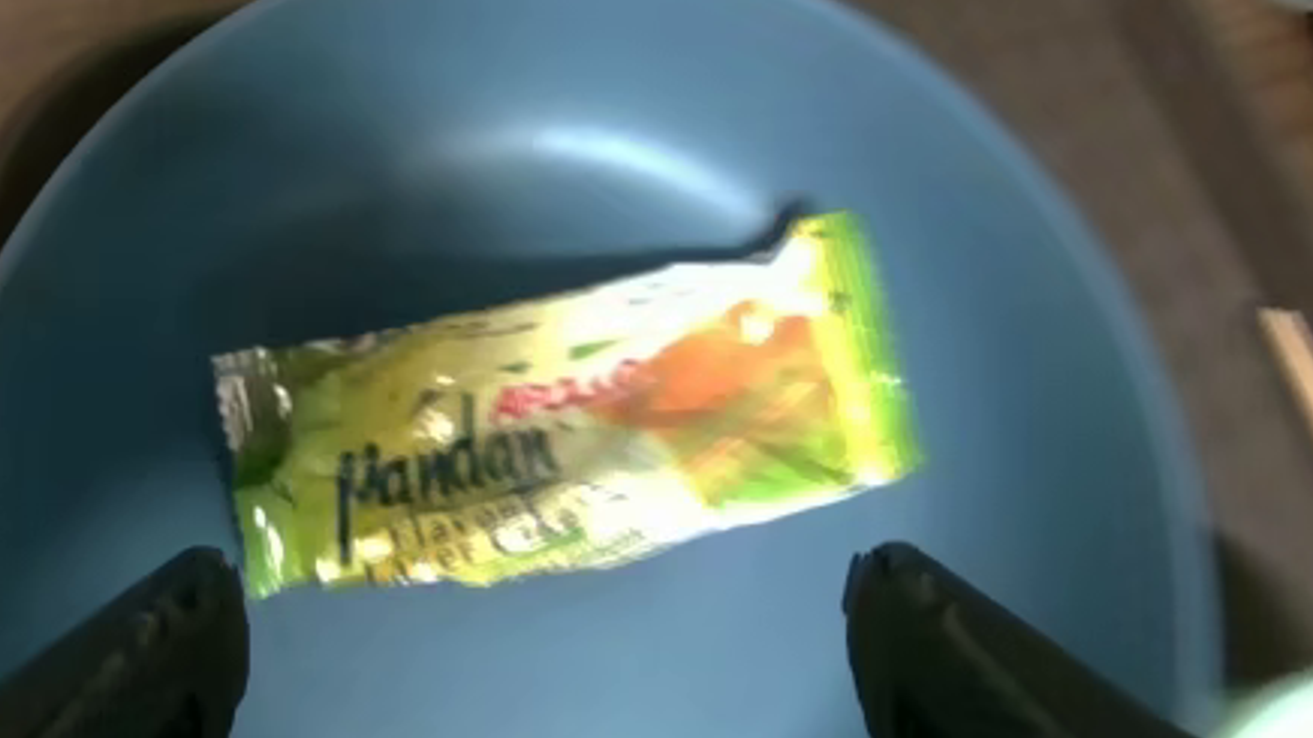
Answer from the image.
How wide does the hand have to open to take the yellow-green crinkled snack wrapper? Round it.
5 cm
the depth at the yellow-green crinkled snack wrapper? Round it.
18 cm
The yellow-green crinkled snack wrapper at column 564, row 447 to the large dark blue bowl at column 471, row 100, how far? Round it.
7 cm
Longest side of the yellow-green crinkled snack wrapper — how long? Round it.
13 cm
